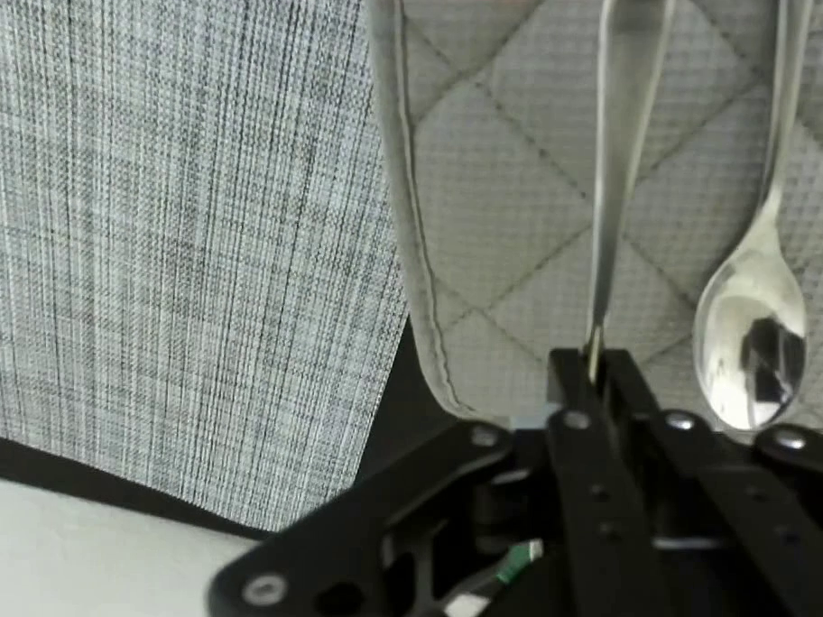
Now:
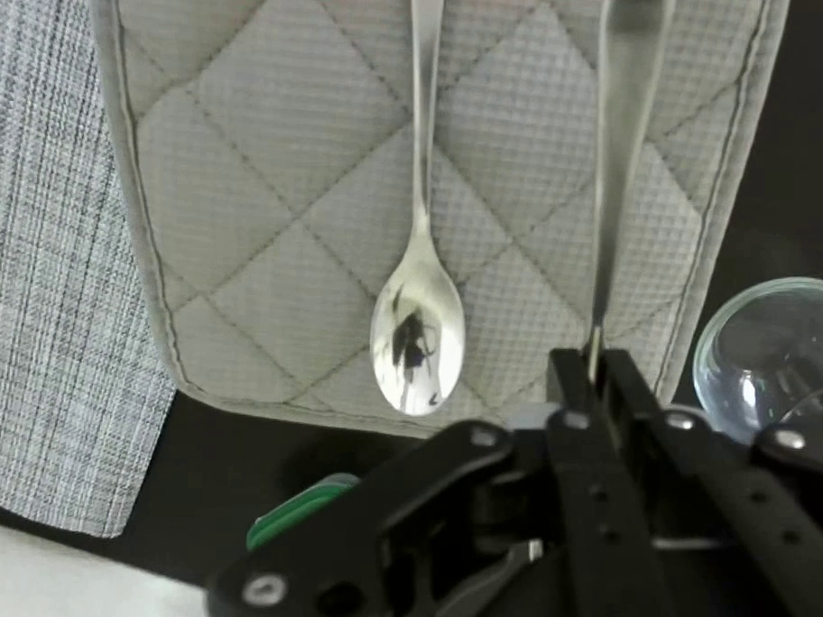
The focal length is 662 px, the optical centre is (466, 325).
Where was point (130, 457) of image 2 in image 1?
[340, 462]
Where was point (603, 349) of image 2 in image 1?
on the gripper
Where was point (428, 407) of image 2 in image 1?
[765, 416]
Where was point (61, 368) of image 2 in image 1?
[267, 380]
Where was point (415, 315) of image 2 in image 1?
[762, 318]
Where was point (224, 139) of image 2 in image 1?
[519, 134]
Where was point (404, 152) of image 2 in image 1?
[749, 123]
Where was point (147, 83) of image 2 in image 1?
[430, 80]
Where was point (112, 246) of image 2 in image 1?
[313, 252]
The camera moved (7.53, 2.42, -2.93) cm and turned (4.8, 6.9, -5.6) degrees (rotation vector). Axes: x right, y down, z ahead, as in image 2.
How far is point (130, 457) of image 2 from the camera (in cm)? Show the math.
Same point in image 1: (340, 462)
Lens distortion: small
Corrected for the turn = (340, 462) rotated by (-4.8, -6.9, 5.6) degrees = (235, 509)
Shift in x = 235 − 130 = 105 px
Pixels from centre = 235 − 466 = -231 px
Depth = (focal length × move right − pixels from centre × move ahead) ÷ shift = (662 × 7.53 − (-231) × (-2.93)) ÷ 105 = (4984.86 − 676.83) ÷ 105 = 4308.03 ÷ 105 = 41.0 cm
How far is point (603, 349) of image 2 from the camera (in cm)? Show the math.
Same point in image 1: it moves with the camera, so can't triangulate
Depth by eye ≈ 16.9 cm
